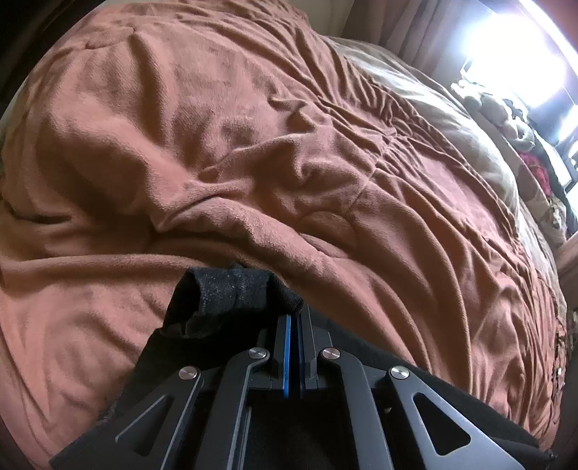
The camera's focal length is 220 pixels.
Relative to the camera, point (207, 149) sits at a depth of 15.0 cm.
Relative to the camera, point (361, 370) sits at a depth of 6.7 cm.
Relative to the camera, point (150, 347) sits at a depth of 9.6 cm.
